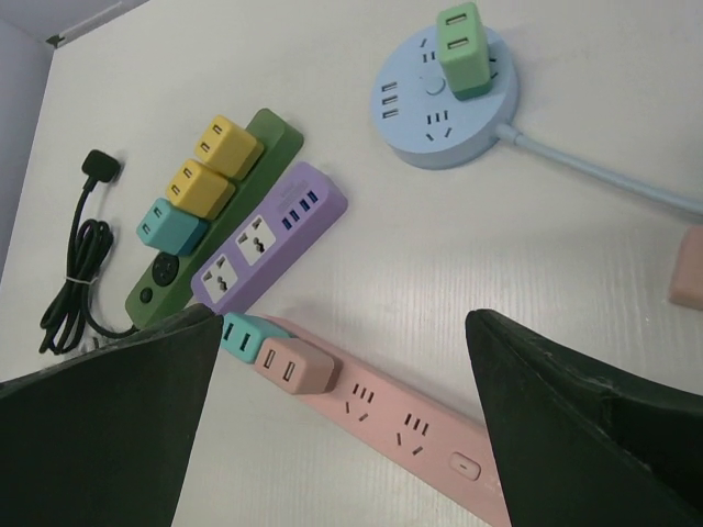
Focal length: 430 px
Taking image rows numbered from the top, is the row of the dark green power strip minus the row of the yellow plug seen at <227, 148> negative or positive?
Positive
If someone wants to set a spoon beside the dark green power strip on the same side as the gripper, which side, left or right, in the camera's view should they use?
Right
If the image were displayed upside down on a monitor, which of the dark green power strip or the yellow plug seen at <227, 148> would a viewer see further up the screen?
The dark green power strip
